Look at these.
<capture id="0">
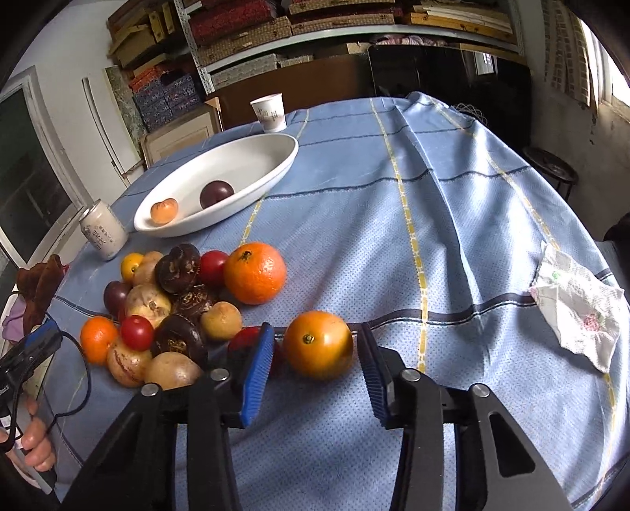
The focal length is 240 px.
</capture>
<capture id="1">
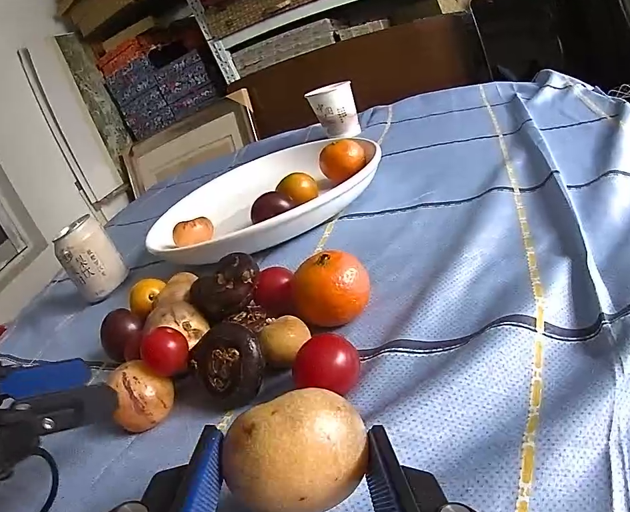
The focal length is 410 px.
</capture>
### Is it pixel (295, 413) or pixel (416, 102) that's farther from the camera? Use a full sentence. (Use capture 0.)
When pixel (295, 413) and pixel (416, 102) are compared by camera distance, the farther is pixel (416, 102).

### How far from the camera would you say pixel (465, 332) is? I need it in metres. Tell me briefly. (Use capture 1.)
Along the camera's viewing axis, pixel (465, 332) is 0.195 meters out.

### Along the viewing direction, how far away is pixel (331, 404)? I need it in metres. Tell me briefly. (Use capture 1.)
Looking through the camera, pixel (331, 404) is about 0.113 meters away.

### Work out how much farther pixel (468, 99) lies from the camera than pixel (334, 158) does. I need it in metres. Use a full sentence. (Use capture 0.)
Pixel (468, 99) sits deeper in the scene than pixel (334, 158), by 0.538 meters.

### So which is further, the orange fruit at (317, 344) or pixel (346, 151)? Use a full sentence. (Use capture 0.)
Given the orange fruit at (317, 344) and pixel (346, 151), the farther one from the lens is pixel (346, 151).

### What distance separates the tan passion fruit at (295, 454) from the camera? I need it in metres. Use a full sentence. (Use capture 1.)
The distance between the lens and the tan passion fruit at (295, 454) is 0.099 meters.

